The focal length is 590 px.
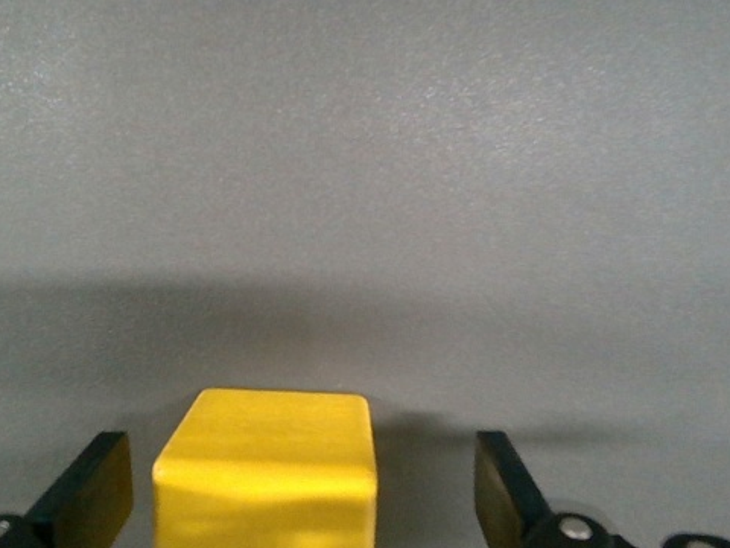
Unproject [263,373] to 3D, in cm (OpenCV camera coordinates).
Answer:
(-3.1, 3.0, 17.8)

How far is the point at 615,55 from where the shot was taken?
0.17 m

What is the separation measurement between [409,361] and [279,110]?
8.4 centimetres

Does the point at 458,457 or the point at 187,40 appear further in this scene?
the point at 458,457

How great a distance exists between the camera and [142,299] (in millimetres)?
172

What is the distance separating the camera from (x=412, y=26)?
0.17 meters

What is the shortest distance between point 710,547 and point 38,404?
17.2 cm

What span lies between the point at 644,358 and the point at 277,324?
0.369 feet

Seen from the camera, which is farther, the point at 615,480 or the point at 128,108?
the point at 615,480

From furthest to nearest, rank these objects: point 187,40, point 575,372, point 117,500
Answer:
point 575,372
point 187,40
point 117,500

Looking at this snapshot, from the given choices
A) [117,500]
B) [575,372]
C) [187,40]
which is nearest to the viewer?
[117,500]

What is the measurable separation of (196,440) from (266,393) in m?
0.04

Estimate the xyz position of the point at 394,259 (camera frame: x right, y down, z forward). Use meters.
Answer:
(0.009, -0.004, 0.176)

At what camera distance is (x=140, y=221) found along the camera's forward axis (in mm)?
169

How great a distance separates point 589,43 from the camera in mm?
173

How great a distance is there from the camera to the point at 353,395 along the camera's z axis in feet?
0.58

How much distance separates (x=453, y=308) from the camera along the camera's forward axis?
18.0 cm

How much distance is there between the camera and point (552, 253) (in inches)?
7.08

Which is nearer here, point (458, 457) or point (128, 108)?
point (128, 108)

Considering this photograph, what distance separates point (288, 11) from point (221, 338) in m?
0.10

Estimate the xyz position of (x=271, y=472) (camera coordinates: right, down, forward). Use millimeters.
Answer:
(-20, 41, 123)

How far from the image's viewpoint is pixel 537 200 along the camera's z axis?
0.18 metres
